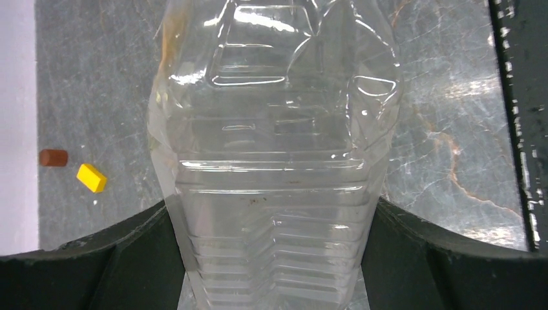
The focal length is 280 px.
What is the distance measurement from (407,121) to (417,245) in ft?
0.763

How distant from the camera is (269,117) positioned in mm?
83

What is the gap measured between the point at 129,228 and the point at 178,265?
0.035 meters

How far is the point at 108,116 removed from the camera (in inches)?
17.42

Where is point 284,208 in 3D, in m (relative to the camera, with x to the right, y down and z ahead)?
(0.002, 0.017, 0.090)

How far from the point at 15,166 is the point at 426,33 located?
26.59 inches

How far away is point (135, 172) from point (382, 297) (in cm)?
40.2

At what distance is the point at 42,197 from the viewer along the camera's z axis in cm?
49.5

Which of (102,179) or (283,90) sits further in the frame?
(102,179)

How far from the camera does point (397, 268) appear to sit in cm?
9.2

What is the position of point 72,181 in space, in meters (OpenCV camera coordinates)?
(-0.349, 0.043, 0.468)

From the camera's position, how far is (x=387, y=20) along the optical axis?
0.966ft

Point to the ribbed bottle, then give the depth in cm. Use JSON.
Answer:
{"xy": [278, 130], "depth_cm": 8.3}

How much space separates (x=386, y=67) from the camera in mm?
292

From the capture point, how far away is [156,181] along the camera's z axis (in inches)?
15.70

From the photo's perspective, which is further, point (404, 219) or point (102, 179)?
point (102, 179)

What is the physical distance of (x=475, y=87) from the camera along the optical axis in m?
0.263
